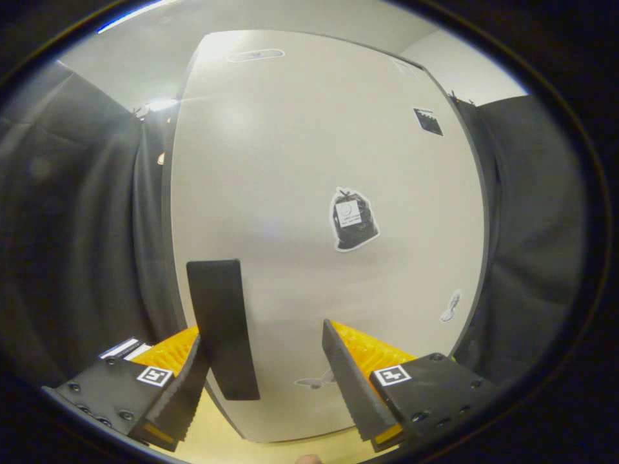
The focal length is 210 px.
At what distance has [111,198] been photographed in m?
0.59

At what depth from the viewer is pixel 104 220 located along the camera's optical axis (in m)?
0.56

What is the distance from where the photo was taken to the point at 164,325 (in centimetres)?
70.4

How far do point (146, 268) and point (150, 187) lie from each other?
41.9 centimetres

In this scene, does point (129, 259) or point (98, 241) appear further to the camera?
point (129, 259)

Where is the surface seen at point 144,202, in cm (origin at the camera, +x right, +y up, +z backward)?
(-72.3, 16.5, -71.9)

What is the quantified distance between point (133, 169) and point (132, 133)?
0.786 feet

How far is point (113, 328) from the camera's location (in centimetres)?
49.6

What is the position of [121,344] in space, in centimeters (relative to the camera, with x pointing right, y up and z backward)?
(-49.6, -35.3, -31.4)

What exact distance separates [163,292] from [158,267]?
0.13 metres

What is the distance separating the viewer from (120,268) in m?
0.62

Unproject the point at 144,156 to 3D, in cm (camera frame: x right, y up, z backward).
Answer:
(-76.0, 43.0, -71.7)

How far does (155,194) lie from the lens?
2.420 feet

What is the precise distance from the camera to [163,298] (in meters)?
0.72

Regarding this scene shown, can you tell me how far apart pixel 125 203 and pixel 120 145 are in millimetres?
335

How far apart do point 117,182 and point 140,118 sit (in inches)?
18.33

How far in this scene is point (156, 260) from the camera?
28.68 inches

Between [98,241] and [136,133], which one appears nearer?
[98,241]

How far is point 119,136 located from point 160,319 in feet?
3.37

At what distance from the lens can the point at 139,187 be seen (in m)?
0.71
